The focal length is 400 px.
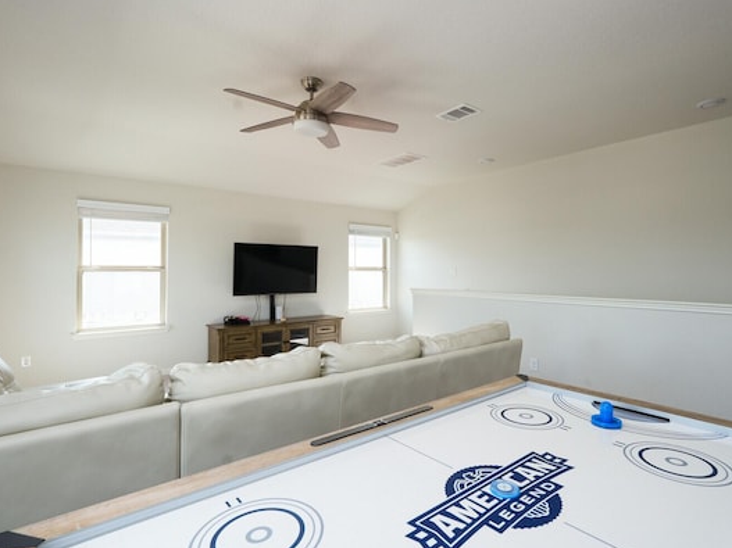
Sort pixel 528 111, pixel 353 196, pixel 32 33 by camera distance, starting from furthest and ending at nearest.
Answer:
pixel 353 196 → pixel 528 111 → pixel 32 33

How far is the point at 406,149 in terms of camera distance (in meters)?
4.32

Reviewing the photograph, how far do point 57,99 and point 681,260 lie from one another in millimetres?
5443

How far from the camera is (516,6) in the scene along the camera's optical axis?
193 centimetres

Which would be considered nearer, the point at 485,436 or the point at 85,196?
the point at 485,436

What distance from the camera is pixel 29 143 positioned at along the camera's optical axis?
3.86m

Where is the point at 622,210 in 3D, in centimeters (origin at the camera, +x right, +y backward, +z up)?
(272, -402, 67)

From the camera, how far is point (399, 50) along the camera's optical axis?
237 cm

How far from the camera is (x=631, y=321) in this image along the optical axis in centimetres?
328

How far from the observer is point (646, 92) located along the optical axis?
282 centimetres

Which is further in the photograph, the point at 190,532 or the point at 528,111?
the point at 528,111

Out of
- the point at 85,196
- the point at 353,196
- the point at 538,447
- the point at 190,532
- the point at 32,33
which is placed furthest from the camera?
the point at 353,196

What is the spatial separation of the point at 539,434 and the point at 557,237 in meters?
3.84

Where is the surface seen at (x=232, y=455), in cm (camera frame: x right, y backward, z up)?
(-52, -160, -71)

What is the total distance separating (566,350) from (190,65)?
3.83 metres

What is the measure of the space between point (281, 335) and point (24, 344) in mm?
2558

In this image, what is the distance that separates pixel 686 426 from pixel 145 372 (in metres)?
2.02

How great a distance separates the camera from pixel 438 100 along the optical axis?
3.05 metres

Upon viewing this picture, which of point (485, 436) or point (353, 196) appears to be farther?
point (353, 196)

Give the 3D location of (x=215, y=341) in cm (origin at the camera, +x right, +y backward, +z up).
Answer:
(-179, -493, -82)

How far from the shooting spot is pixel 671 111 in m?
3.16

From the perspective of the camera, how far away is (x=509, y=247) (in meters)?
5.14

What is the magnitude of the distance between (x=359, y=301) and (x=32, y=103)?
15.3 feet
